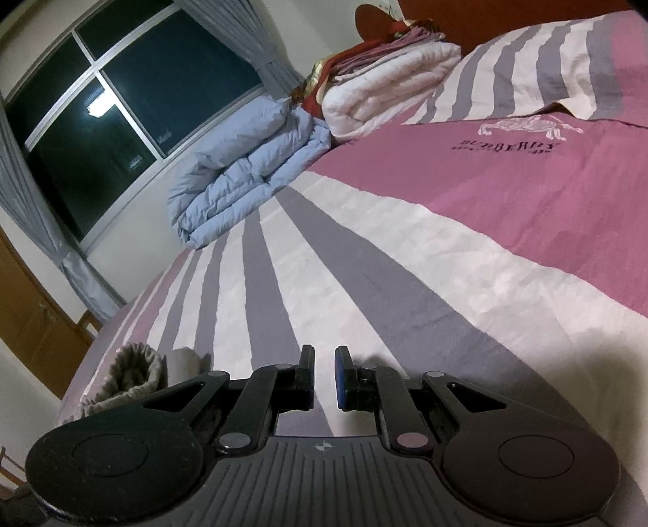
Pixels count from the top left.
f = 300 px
Depth reading at point [226, 246]?
65.8 centimetres

distance from camera to point [232, 335]?
31.7 centimetres

Let me know the depth of point [261, 411].
6.9 centimetres

how far away is point [567, 334] from the camera in this shot
11.3 centimetres

In terms of depth, which comes first from the camera: point [184, 100] or point [175, 191]?
point [175, 191]

Work out how far point [241, 112] is from the camera's viewpoint.
75.2 centimetres

